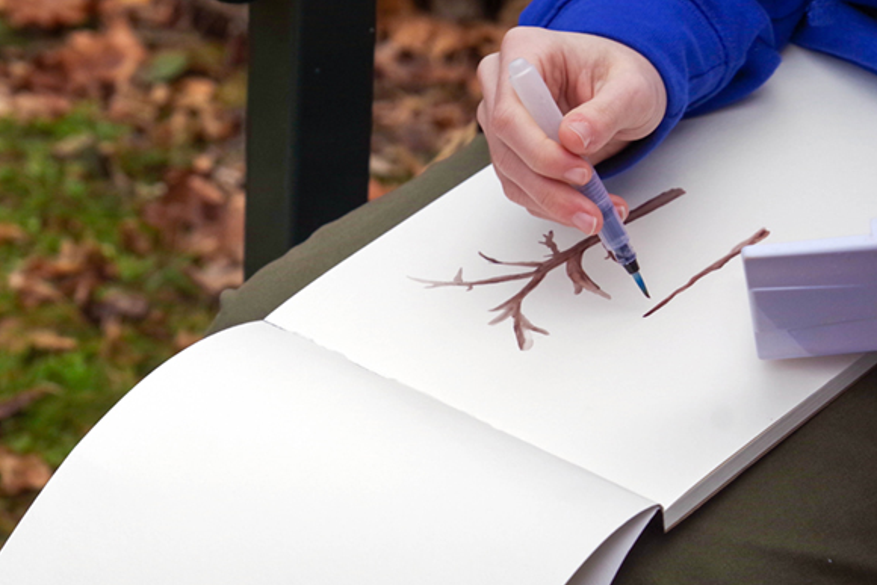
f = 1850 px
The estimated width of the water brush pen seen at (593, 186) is 1.2 cm.
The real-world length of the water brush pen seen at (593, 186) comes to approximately 13.5 cm.
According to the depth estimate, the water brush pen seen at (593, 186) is 92.7 cm from the camera.
